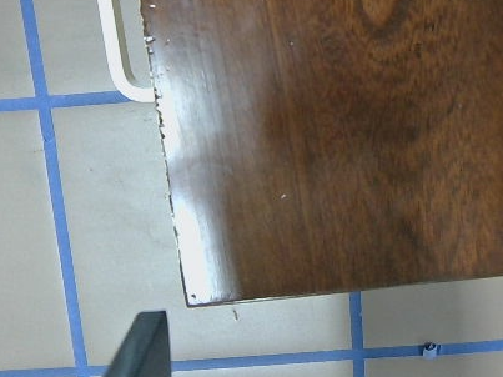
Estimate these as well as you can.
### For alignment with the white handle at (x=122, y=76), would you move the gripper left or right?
left

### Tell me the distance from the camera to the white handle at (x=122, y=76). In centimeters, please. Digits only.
30.4

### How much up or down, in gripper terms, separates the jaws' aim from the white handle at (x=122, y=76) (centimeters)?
up 6.0

